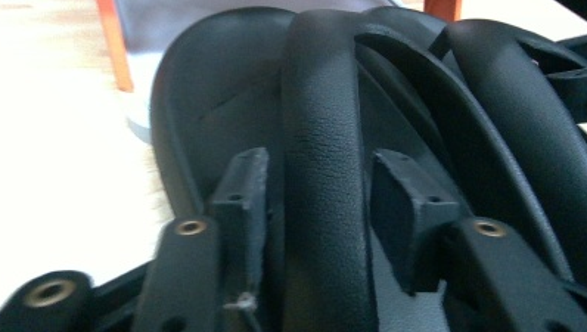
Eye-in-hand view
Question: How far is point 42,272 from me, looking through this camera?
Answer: 4.5 inches

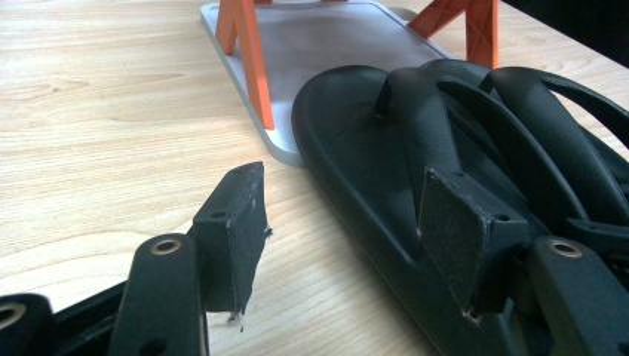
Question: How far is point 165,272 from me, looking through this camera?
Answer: 2.4 inches

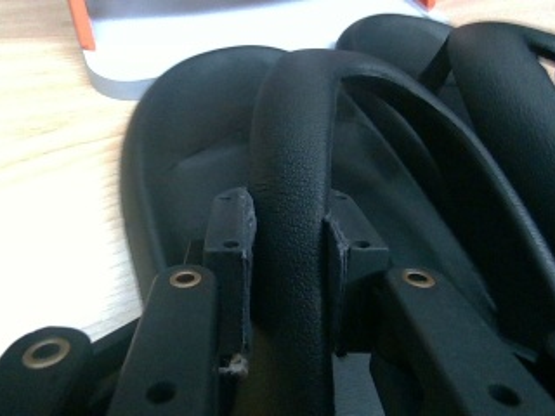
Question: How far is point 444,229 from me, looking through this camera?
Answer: 6.5 inches

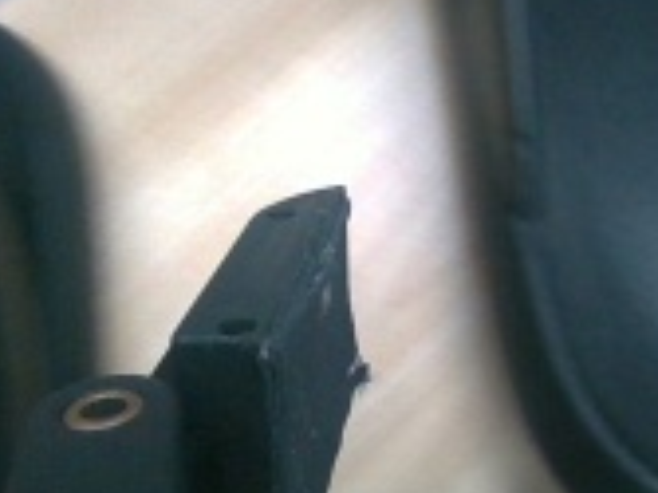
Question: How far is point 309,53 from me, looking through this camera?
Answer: 8.9 inches

